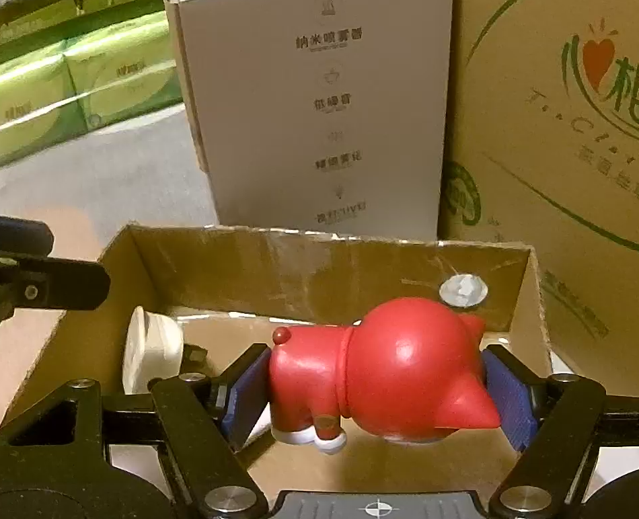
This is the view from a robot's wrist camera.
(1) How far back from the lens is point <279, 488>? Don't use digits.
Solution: Twenty-one centimetres
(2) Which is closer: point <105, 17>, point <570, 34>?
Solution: Point <570, 34>
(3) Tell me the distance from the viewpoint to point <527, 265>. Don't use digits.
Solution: Twenty-two centimetres
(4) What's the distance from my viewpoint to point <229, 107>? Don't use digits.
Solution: Twenty-two centimetres
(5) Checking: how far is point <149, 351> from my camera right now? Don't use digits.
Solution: Twenty-two centimetres
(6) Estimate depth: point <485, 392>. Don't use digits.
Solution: Eleven centimetres
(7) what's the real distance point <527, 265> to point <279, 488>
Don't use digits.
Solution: Fifteen centimetres
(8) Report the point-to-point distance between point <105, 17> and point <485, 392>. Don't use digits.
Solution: Fifty-four centimetres
